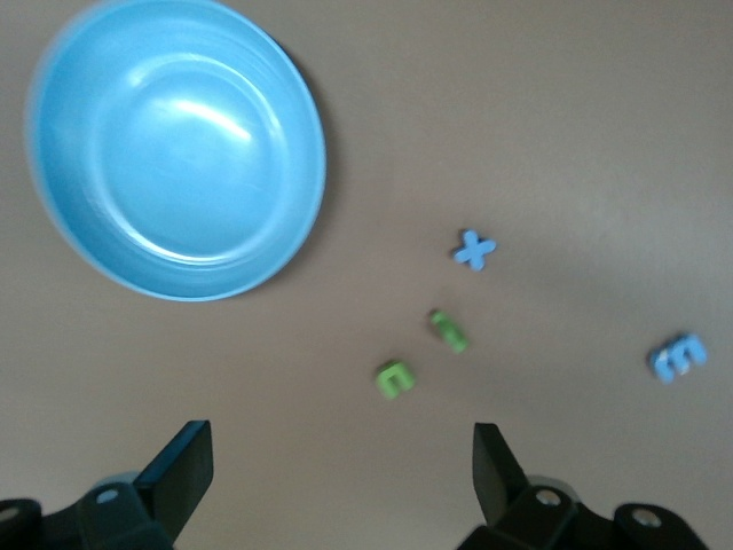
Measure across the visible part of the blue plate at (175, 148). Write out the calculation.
Physical size ≈ 19.9 cm
Edge pixels: (28, 151), (324, 151)
Apparent size = 324 - 28 = 296 px
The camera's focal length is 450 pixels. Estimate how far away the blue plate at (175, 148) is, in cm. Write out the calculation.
Distance = focal length * physical size / apparent size = 450 * 19.9 / 296 = 30.3 cm
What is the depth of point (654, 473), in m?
0.374
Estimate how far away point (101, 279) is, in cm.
34.3
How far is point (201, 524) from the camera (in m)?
0.400
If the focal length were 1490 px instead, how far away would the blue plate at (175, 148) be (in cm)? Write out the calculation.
Distance = focal length * physical size / apparent size = 1490 * 19.9 / 296 = 100.2 cm
